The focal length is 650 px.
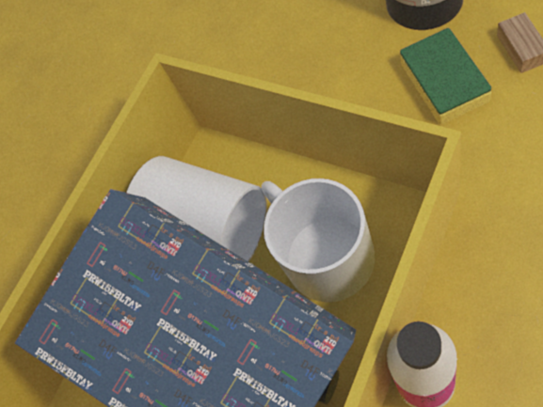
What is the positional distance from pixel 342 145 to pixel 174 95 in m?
0.180

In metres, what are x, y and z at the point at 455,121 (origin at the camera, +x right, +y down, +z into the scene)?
(0.189, -0.084, 0.655)

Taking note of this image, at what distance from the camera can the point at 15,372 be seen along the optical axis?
0.574 metres

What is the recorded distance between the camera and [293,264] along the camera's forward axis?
62.5 cm

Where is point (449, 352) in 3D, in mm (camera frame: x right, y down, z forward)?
(126, 106, 452)

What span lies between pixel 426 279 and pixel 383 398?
112 millimetres

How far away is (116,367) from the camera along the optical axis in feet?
1.566

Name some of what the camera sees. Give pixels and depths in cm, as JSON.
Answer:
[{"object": "sponge", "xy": [445, 75], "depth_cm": 65.0}, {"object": "box", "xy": [182, 328], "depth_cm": 47.2}, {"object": "mug", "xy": [319, 238], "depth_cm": 63.0}, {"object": "bottle", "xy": [423, 365], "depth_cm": 42.2}]

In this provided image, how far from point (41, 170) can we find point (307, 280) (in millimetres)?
370

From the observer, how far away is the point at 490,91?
2.095 feet

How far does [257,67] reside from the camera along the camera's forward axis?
0.745 meters

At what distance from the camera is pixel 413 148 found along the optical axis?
1.832 feet

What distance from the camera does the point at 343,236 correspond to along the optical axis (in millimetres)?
624

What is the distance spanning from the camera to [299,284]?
57.5cm
